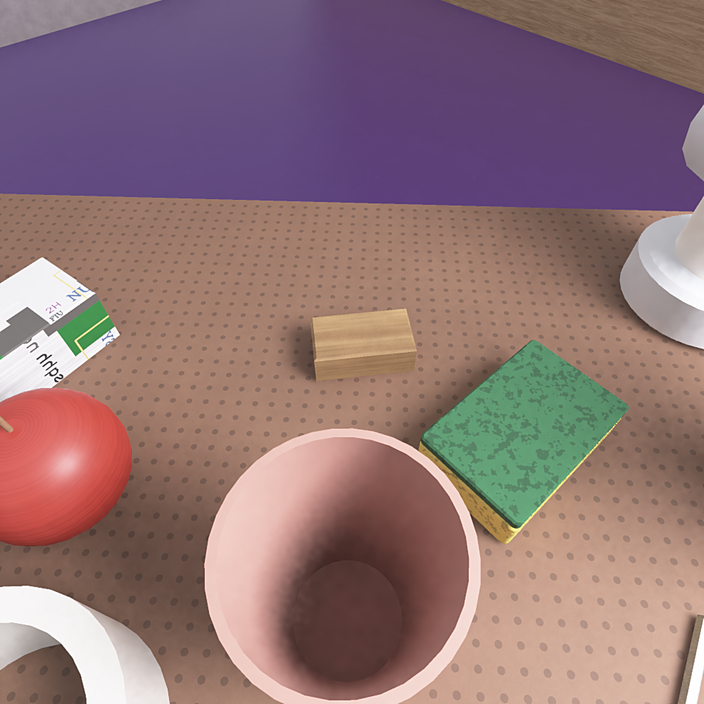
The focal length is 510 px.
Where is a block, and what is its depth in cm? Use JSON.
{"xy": [362, 344], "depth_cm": 27.9}
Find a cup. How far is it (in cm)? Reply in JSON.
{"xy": [342, 570], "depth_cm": 22.4}
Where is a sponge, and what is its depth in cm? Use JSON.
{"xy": [520, 436], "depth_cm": 23.7}
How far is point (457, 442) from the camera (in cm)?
23.5
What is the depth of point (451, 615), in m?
0.14
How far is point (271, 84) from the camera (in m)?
2.43
